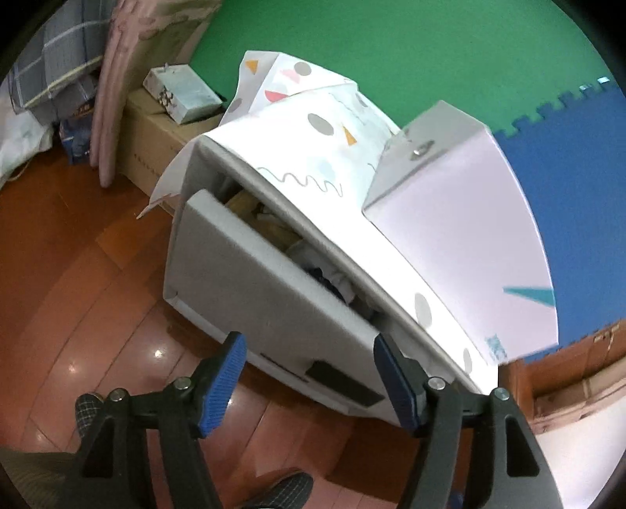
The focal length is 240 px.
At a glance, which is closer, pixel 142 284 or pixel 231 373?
pixel 231 373

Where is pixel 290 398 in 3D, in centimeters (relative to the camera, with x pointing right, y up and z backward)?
(-4.8, -35.5, -59.0)

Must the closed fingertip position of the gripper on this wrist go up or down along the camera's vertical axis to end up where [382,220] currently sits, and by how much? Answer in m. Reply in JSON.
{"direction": "up", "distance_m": 0.070}

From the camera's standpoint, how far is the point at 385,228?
0.552 feet

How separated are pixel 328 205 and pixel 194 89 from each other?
523 millimetres

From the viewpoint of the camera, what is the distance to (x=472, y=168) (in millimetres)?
113

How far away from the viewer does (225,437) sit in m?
0.455

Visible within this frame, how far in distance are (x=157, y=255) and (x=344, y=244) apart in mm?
516

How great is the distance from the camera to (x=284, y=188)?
0.429 feet

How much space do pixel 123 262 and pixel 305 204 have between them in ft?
1.695

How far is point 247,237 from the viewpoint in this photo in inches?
6.50

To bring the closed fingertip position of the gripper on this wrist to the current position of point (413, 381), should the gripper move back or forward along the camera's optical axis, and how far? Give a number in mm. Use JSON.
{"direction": "back", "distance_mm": 64}

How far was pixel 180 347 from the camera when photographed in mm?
462

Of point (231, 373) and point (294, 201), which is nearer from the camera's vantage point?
point (231, 373)

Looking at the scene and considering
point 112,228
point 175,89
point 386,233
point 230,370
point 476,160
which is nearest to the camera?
point 230,370

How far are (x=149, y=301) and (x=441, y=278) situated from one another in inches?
21.38

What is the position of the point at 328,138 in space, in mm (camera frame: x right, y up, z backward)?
(17, 111, -183)

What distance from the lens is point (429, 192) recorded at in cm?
13.7

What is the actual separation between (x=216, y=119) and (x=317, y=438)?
89.1 centimetres

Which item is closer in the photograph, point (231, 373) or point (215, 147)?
point (231, 373)

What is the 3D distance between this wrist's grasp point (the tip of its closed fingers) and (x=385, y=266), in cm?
7.1

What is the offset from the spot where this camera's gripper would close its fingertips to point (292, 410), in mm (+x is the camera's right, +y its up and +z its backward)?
(-42, -354, -447)

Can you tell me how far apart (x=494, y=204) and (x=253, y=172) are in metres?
0.155

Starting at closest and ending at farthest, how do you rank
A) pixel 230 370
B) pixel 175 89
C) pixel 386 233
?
pixel 230 370 → pixel 386 233 → pixel 175 89

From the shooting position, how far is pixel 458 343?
193 millimetres

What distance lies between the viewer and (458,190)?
0.127 meters

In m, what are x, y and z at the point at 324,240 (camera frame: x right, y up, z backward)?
(0.010, 0.016, -0.138)
